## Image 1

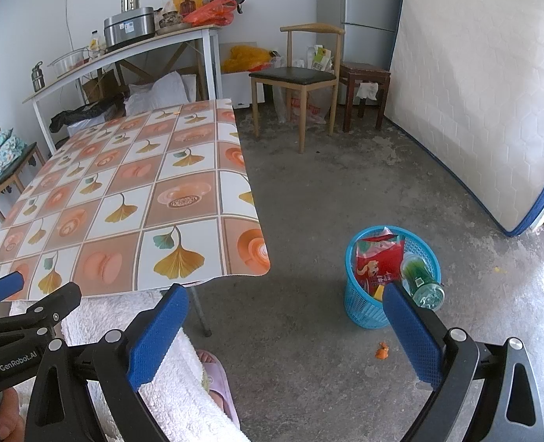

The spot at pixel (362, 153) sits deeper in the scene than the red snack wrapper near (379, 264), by seventy-two centimetres.
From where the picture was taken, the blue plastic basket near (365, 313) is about fifty-four centimetres away.
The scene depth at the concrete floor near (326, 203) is one hundred centimetres.
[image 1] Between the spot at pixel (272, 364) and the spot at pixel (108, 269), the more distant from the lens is the spot at pixel (272, 364).
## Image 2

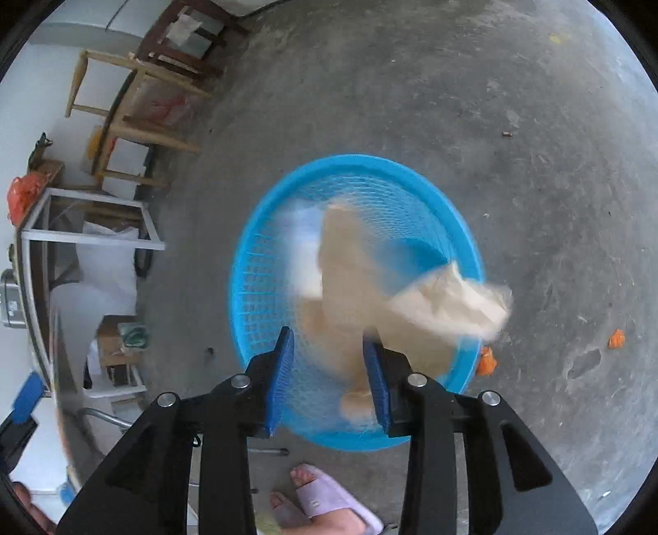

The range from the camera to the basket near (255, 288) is twenty-six centimetres.
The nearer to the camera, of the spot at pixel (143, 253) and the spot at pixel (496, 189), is the spot at pixel (496, 189).
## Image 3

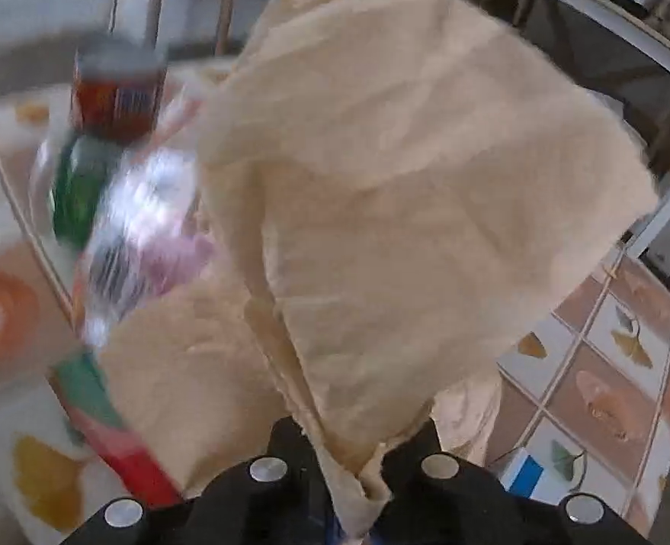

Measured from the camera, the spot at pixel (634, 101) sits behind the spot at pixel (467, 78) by one hundred fifty-eight centimetres.
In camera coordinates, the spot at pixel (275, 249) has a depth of ten centimetres.
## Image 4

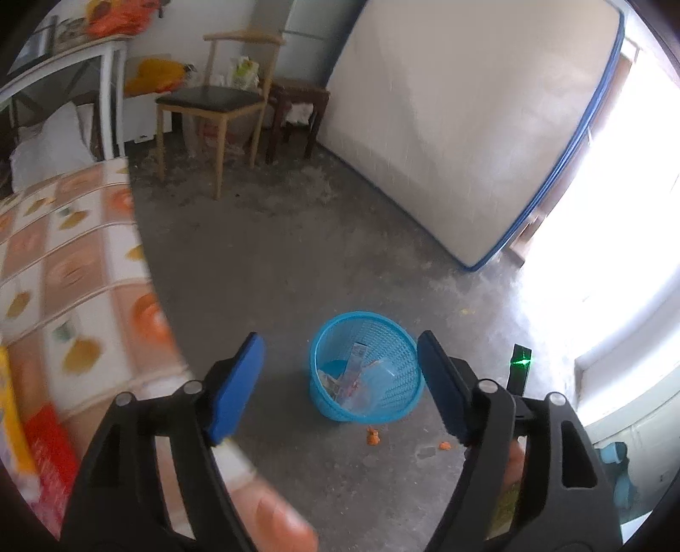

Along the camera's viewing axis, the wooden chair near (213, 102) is eighty centimetres out.
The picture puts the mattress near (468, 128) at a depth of ninety-nine centimetres.
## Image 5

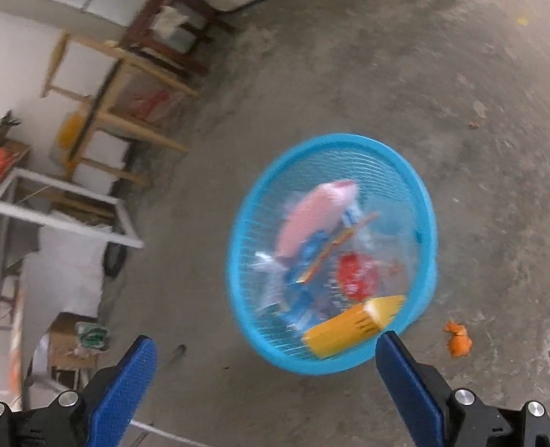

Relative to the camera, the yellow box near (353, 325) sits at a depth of twenty-two centimetres.
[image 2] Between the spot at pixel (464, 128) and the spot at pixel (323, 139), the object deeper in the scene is the spot at pixel (323, 139).
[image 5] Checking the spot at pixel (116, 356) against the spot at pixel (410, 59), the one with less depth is the spot at pixel (410, 59).
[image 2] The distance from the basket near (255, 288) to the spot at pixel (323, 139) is thirty-eight centimetres.
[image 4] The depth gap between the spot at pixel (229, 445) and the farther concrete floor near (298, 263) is seventy-nine centimetres.
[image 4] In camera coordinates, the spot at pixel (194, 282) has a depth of seventy-five centimetres.
